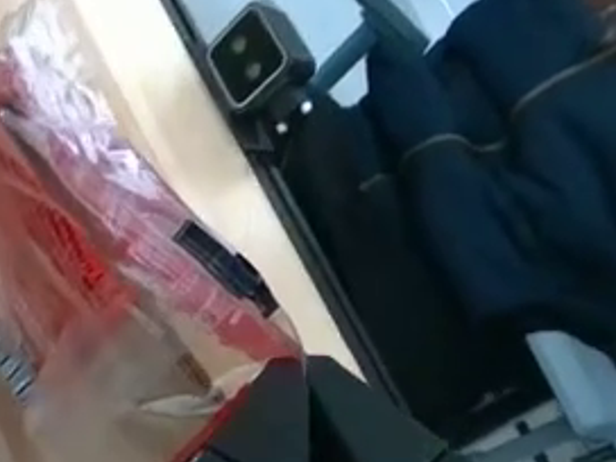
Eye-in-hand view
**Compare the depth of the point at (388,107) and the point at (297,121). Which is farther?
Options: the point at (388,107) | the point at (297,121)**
the point at (388,107)

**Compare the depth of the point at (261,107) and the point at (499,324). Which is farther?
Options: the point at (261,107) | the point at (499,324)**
the point at (499,324)

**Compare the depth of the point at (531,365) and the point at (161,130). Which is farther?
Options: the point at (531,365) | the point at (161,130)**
the point at (531,365)

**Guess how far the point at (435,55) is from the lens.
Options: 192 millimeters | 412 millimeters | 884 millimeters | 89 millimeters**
884 millimeters

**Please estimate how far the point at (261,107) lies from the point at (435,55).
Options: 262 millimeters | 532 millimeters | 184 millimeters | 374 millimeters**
532 millimeters

